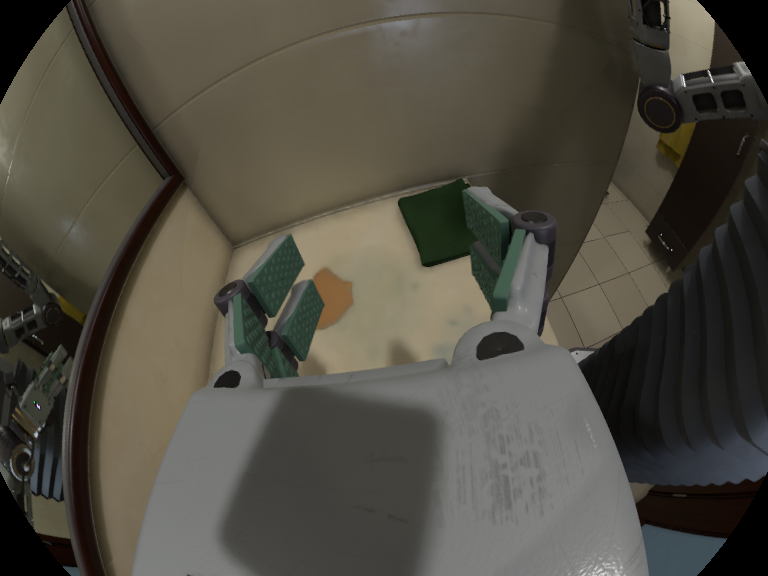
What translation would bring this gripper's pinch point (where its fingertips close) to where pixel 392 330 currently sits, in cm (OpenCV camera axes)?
(1.0, 6.6, 18.6)

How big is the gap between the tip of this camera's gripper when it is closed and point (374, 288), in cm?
22.6

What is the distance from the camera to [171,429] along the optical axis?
0.219 metres

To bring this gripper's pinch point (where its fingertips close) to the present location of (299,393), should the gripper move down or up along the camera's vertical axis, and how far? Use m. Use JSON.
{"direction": "down", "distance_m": 0.031}

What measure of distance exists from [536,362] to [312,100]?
40.1cm

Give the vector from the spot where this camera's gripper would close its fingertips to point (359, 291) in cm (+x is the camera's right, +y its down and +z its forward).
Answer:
(-3.5, 1.8, 22.8)

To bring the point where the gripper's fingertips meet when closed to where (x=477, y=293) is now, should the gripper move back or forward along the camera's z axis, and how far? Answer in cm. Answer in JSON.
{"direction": "forward", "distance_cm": 18.9}

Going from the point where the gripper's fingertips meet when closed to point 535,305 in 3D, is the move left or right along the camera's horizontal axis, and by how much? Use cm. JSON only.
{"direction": "right", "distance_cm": 3.3}

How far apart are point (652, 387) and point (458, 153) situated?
50.1 centimetres

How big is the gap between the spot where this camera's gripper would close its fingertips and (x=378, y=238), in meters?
0.286

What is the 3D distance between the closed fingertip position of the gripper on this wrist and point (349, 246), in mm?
292

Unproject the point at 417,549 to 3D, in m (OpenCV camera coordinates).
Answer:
(0.004, 0.027, 0.017)

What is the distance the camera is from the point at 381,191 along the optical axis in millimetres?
449

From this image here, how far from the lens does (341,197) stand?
44.6 cm

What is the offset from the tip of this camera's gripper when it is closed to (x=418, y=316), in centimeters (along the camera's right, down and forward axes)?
(4.3, 4.9, 18.9)

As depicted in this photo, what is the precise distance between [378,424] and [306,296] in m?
0.113

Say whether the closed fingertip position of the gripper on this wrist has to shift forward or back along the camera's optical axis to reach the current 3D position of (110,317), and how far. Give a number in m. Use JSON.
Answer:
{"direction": "forward", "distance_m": 0.039}

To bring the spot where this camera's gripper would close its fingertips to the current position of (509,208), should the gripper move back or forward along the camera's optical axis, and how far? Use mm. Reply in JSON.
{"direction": "back", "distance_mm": 44}

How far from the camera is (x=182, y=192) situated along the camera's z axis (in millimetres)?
332

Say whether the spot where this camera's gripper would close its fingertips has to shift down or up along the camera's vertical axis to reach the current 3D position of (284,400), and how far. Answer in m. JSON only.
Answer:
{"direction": "down", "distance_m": 0.033}
